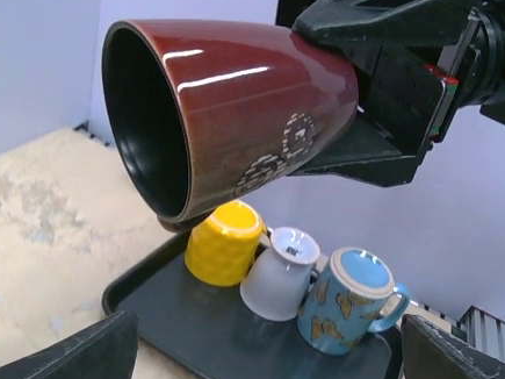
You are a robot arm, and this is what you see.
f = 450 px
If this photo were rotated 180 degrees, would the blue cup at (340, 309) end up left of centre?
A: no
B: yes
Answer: B: yes
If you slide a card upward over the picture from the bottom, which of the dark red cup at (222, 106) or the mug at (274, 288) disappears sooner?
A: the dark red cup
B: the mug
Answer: B: the mug
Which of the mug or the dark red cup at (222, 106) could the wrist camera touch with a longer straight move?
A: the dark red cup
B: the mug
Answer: B: the mug
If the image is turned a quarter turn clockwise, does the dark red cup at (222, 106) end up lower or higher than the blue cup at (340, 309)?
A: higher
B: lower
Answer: A: higher
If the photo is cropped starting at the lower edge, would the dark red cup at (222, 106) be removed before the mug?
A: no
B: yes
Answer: A: no
